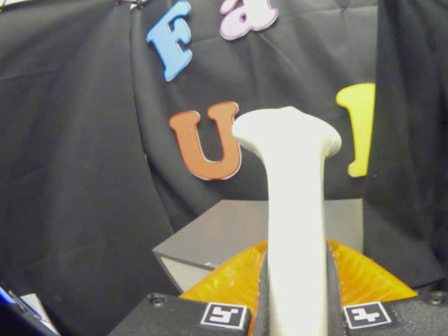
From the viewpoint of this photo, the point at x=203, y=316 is sixty-five millimetres away.
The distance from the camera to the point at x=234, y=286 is ninety-one millimetres.
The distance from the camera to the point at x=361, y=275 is eighty-three millimetres.
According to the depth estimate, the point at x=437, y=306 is forty-two millimetres from the camera.
